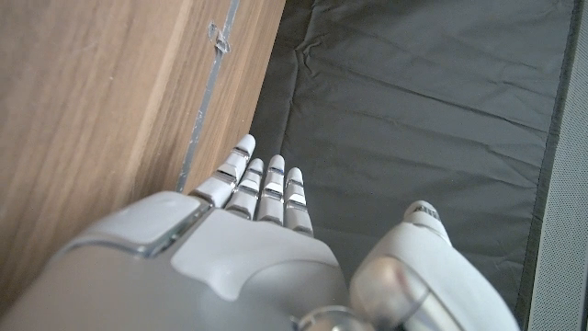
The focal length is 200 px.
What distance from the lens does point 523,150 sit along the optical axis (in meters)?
0.591

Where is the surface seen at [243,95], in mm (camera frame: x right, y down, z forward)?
(-102, -136, 387)

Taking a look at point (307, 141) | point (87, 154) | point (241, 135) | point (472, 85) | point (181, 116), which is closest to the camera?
point (87, 154)

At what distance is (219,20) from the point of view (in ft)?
0.727

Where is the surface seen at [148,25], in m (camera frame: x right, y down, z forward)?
(-0.098, -0.089, 0.133)

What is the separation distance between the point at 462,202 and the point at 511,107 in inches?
11.72

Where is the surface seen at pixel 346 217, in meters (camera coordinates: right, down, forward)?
(0.128, 0.108, 0.533)

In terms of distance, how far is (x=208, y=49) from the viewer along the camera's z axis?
0.214 meters

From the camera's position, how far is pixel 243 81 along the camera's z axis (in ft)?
1.181

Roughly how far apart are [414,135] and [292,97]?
1.134ft

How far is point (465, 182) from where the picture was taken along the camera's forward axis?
1.874 ft

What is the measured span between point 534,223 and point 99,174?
94.2 cm

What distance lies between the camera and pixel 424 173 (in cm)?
55.9

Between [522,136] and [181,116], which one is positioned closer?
[181,116]

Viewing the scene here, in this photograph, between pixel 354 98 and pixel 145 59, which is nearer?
pixel 145 59

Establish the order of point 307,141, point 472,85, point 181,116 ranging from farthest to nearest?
point 472,85
point 307,141
point 181,116

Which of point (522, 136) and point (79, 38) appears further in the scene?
point (522, 136)

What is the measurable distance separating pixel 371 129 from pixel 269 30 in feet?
1.083

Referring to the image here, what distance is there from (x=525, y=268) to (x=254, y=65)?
2.912 ft

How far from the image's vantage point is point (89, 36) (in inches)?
3.96

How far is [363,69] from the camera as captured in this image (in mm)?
546

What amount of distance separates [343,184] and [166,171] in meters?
0.417

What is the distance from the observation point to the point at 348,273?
1.745 ft
